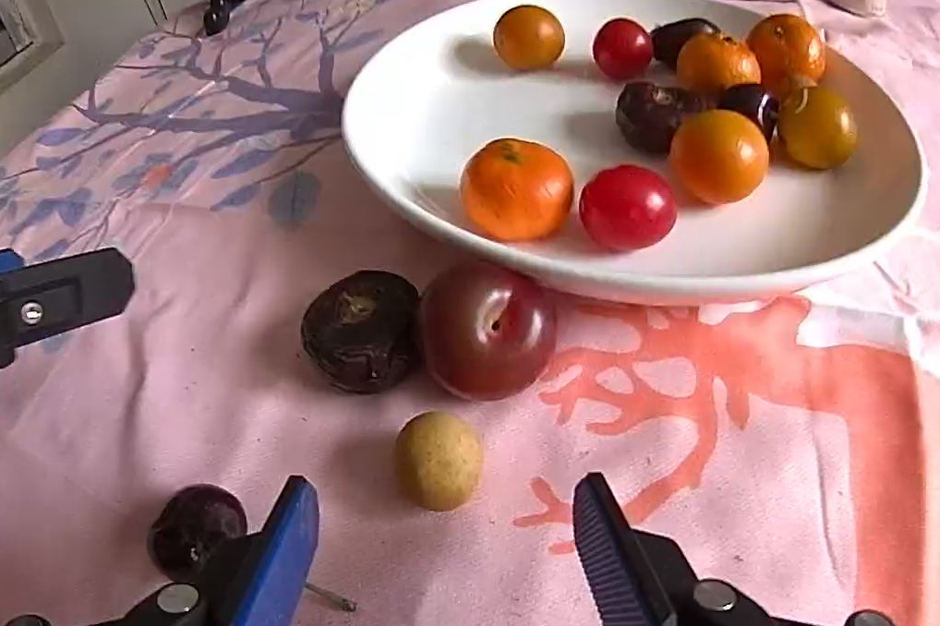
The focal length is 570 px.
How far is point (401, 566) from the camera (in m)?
0.144
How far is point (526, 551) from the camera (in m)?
0.141
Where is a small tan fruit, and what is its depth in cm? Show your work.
Position in the image: (439, 451)
Endpoints: (439, 412), (439, 511)
Span in pixels = 511 - 412 = 99 px
Real span ≈ 2.6 cm
Distance = focal length * real span / span in pixels = 570 * 2.6 / 99 = 15.0 cm
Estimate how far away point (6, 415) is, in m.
0.198
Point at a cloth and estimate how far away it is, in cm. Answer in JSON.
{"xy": [782, 417], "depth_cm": 14.9}
